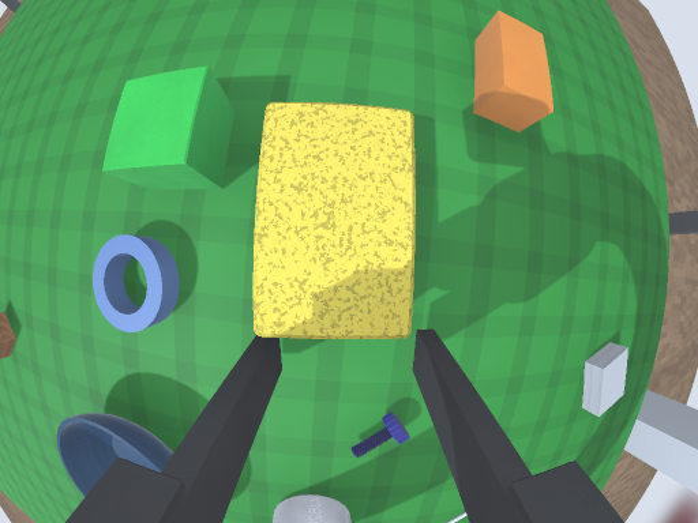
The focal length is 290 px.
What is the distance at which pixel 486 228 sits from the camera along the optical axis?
0.15 metres

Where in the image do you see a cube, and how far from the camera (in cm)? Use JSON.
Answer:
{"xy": [172, 131], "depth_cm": 9.2}

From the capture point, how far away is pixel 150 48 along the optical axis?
13.1cm

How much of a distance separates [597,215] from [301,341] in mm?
232

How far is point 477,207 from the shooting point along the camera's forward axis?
153 millimetres

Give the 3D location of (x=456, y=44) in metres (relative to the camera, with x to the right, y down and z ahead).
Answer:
(0.074, -0.151, 0.151)

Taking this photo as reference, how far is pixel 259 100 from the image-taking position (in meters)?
0.14

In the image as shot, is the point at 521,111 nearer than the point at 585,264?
Yes

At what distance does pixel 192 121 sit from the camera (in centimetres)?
9.4

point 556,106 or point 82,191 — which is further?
point 556,106

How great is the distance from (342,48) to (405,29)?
49 mm

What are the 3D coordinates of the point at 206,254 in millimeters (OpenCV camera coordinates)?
(-75, -4, 140)

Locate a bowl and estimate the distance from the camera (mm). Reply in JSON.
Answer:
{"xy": [105, 447], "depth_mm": 125}

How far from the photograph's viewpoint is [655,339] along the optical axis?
179 millimetres

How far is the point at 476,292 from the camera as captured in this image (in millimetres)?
154

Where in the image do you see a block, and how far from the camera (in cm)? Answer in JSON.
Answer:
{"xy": [511, 74], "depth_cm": 11.6}

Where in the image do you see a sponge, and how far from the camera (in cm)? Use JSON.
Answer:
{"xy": [334, 222], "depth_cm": 10.8}

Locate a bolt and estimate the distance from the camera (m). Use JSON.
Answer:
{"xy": [383, 435], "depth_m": 0.138}

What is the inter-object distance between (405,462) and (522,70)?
24.8 cm

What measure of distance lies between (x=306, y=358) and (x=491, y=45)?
0.711ft

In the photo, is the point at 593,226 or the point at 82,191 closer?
the point at 82,191

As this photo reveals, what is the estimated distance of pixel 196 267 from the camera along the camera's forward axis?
13.9 centimetres
